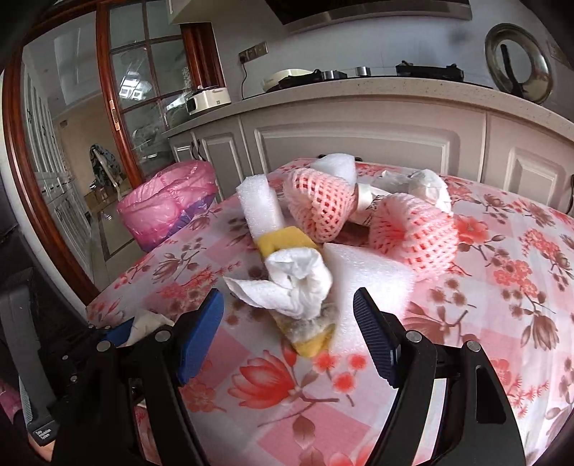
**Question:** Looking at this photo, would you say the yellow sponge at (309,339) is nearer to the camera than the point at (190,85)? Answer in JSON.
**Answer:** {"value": true}

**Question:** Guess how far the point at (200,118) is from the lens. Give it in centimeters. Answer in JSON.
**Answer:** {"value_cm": 80.0}

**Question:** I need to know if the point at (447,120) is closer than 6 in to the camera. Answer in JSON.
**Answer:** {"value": false}

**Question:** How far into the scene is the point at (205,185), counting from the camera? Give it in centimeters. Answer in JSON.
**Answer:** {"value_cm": 42.7}

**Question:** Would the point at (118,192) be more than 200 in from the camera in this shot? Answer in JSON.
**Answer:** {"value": false}

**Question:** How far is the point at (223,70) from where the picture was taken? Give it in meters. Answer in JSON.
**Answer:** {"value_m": 1.266}

